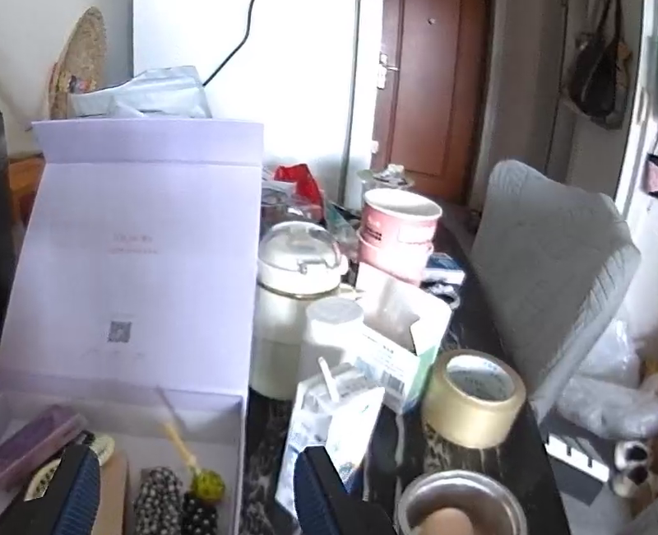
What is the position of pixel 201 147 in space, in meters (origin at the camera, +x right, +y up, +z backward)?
(-0.118, 0.116, -0.466)

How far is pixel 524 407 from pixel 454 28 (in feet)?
11.983

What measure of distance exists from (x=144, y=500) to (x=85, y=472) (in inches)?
9.84

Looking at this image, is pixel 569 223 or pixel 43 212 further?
pixel 569 223

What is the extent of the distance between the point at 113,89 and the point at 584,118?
225.1cm

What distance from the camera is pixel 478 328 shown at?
0.711 meters

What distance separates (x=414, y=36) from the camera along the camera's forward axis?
140.78 inches

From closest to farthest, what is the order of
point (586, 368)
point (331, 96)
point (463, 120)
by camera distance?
point (331, 96) < point (586, 368) < point (463, 120)

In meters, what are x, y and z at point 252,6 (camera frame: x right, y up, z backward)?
(-0.122, 0.519, -0.905)

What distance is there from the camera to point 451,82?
3.699 metres

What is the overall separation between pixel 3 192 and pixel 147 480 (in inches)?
10.88

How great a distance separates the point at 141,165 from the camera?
1.534ft

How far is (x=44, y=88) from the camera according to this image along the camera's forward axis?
760mm

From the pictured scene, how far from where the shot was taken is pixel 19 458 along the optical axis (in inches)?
12.21

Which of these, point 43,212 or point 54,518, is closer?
point 54,518

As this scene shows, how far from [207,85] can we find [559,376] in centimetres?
81.9

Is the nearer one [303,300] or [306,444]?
[306,444]

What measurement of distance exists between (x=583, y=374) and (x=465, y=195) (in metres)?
2.464

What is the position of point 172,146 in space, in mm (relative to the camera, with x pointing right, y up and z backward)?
(-145, 118, -461)

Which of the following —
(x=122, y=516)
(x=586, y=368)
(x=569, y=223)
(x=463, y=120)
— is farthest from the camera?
(x=463, y=120)

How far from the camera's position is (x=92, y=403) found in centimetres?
38.6

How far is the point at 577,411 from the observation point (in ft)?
5.337

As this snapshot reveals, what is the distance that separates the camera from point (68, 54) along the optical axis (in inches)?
21.98
